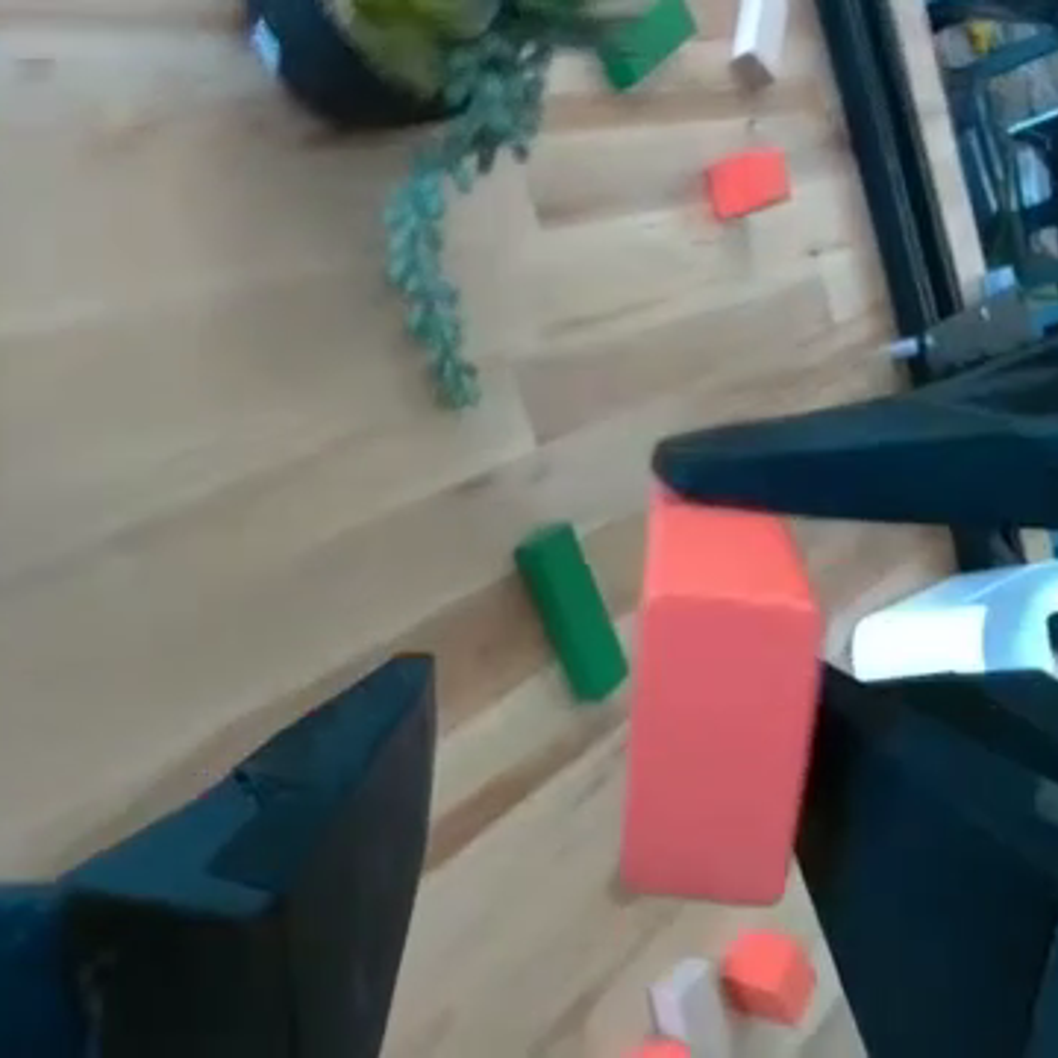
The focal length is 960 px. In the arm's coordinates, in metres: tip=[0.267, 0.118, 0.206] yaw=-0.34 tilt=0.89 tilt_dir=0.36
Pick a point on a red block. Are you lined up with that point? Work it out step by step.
Red block: pixel (724, 665)
Where the gripper would land if lowered straight down: (37, 704)
Offset right in the image ~ -0.016 m (measured in the arm's xy plane; from this camera angle, the point appears right of the landing spot)
Offset up in the image ~ 0.003 m
Image right, in the arm's axes = (cos(yaw), sin(yaw)) = (cos(-0.34), sin(-0.34)) = (0.943, -0.333)
Image up, in the arm's axes = (-sin(yaw), cos(yaw)) = (0.333, 0.943)
Move = offset right * image right + offset up * image up = -0.016 * (0.943, -0.333) + 0.003 * (0.333, 0.943) = (-0.014, 0.008) m
Goal = tip + move = (0.267, 0.118) + (-0.014, 0.008) = (0.253, 0.126) m
Distance to move = sqrt((-0.014)**2 + 0.008**2) = 0.016 m
Lined up (within 0.02 m)? 0.016 < 0.02, so yes
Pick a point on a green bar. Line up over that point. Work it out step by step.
Green bar: pixel (556, 571)
Where the gripper would land if lowered straight down: (37, 704)
Offset right in the image ~ 0.195 m
Offset up in the image ~ 0.055 m
Image right, in the arm's axes = (cos(yaw), sin(yaw)) = (cos(-0.34), sin(-0.34)) = (0.943, -0.333)
Image up, in the arm's axes = (-sin(yaw), cos(yaw)) = (0.333, 0.943)
Move = offset right * image right + offset up * image up = 0.195 * (0.943, -0.333) + 0.055 * (0.333, 0.943) = (0.202, -0.013) m
Goal = tip + move = (0.267, 0.118) + (0.202, -0.013) = (0.469, 0.105) m
Distance to move = sqrt(0.202**2 + (-0.013)**2) = 0.202 m
Lined up before moving (within 0.02 m)? 0.202 >= 0.02, so no
